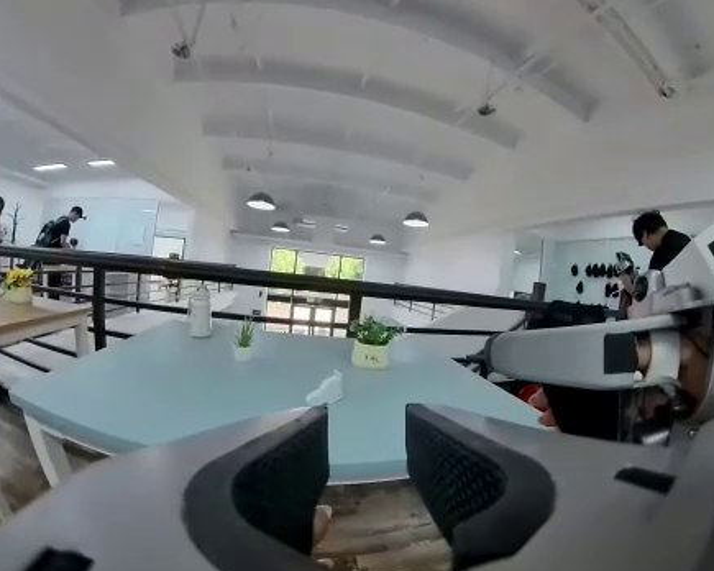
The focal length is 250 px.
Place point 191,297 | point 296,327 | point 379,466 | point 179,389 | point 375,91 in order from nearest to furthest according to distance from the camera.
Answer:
1. point 379,466
2. point 179,389
3. point 191,297
4. point 296,327
5. point 375,91

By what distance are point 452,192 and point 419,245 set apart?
1610 millimetres

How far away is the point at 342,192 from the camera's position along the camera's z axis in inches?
238.42

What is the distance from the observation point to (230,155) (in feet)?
15.170

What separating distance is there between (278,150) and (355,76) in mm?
2287

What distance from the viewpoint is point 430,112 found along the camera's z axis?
332.5cm

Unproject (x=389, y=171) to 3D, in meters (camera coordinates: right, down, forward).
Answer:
(0.696, -2.474, 5.069)

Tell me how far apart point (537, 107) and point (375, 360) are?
412.1 cm

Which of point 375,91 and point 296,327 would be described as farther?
point 375,91

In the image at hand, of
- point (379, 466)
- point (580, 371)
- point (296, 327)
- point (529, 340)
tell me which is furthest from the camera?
point (296, 327)

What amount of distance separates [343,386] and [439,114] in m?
4.241

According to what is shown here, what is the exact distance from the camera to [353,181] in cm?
540.8

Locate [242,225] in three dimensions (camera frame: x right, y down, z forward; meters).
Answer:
(-3.198, -1.671, 6.510)

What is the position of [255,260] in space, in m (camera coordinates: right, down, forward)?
(-2.779, -0.699, 6.528)

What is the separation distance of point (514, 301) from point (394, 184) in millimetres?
4713

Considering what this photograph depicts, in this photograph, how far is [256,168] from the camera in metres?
5.040

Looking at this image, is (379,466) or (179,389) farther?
(179,389)

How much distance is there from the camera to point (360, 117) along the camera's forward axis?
12.182ft

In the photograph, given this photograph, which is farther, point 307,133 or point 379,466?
point 307,133

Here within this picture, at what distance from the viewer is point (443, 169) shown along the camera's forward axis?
15.463 ft

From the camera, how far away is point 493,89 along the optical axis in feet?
8.362

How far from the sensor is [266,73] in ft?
9.241

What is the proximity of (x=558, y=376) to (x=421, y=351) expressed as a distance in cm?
98.5
